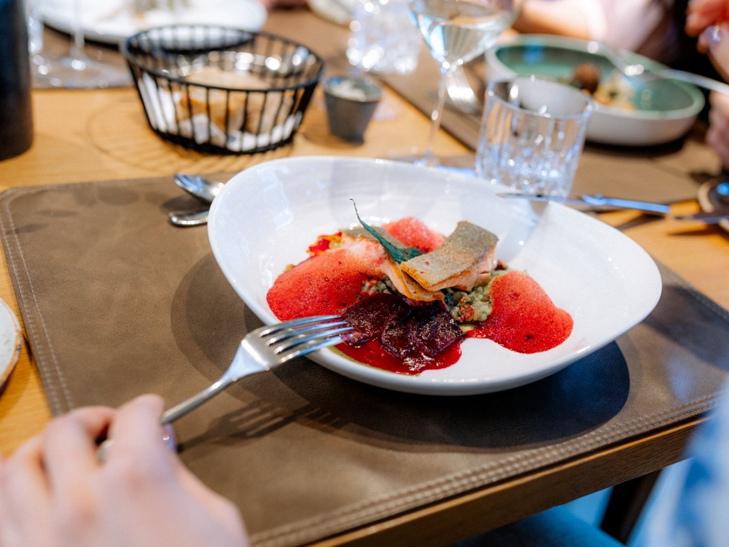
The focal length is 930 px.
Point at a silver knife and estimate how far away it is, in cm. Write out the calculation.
Pixel: (595, 201)
Opposite edges: (497, 194), (669, 208)
Size in pixels = √((669 − 497)² + (208 − 194)²) = 173 px
Actual size ≈ 13.2 cm
Depth = focal length × actual size / size in pixels = 930 × 13.2 / 173 = 71.0 cm
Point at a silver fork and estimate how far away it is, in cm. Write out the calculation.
Pixel: (263, 356)
Opposite edges: (97, 453), (337, 315)
Size in pixels = √((337 − 97)² + (453 − 315)²) = 277 px
Actual size ≈ 14.8 cm
Depth = focal length × actual size / size in pixels = 930 × 14.8 / 277 = 49.7 cm
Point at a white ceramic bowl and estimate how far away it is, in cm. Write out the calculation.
Pixel: (442, 200)
Opposite edges: (212, 208), (653, 306)
Size in pixels = √((653 − 212)² + (306 − 208)²) = 452 px
Actual size ≈ 29.5 cm
Depth = focal length × actual size / size in pixels = 930 × 29.5 / 452 = 60.7 cm
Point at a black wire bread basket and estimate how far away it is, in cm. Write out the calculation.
Pixel: (221, 86)
Opposite edges: (131, 71), (311, 99)
Size in pixels = √((311 − 131)² + (99 − 71)²) = 182 px
Actual size ≈ 14.9 cm
Depth = focal length × actual size / size in pixels = 930 × 14.9 / 182 = 76.1 cm
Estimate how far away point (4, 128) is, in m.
0.673
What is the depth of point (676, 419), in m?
0.540
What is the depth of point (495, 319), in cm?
56.3
